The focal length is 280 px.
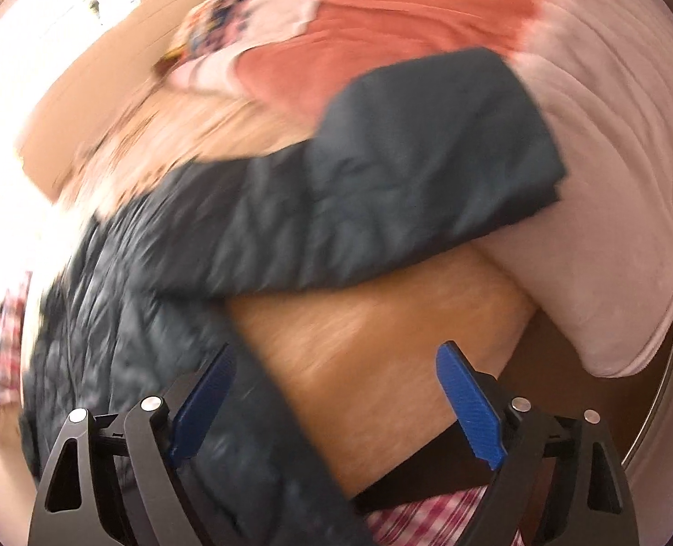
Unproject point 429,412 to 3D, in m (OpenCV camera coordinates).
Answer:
(0.068, 0.103, 0.183)

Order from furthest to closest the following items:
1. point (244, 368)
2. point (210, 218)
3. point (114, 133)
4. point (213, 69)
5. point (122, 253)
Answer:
point (114, 133) > point (213, 69) > point (122, 253) > point (210, 218) > point (244, 368)

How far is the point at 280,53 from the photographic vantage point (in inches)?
11.46

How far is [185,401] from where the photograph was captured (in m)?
0.072

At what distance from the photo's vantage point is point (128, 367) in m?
0.206

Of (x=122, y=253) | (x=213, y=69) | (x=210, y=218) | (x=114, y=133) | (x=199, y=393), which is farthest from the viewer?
(x=114, y=133)

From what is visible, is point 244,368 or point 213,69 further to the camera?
point 213,69

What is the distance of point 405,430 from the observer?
17.9 cm

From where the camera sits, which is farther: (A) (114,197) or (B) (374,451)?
(A) (114,197)

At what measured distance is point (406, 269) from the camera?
0.200m

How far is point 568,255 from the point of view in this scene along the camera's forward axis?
13.2cm

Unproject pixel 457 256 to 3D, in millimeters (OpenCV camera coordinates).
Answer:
(90, -12, 197)

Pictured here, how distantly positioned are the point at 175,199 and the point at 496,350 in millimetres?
339

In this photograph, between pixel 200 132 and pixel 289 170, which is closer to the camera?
pixel 289 170

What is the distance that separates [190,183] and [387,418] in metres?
0.302

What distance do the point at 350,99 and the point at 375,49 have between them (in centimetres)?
13.4

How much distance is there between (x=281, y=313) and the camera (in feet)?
0.693

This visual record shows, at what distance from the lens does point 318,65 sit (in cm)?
24.6

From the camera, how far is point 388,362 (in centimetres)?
18.5

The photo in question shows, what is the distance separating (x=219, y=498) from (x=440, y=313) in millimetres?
208

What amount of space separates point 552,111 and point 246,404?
30.8cm

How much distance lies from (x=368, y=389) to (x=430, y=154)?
0.156 meters

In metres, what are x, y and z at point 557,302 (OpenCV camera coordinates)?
(0.150, 0.020, 0.149)
